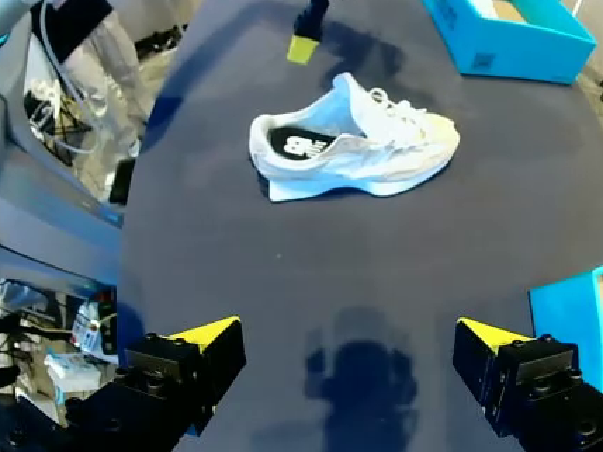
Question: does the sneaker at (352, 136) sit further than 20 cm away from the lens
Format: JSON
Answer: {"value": true}

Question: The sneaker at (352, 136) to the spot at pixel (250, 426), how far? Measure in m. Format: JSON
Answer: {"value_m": 0.392}

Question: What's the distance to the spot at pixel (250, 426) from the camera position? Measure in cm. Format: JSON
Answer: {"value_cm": 33.4}

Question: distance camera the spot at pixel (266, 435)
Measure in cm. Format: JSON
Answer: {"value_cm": 32.6}

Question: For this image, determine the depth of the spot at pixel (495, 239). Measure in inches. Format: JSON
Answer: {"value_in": 13.7}

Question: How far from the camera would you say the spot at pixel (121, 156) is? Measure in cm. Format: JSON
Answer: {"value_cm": 159.5}

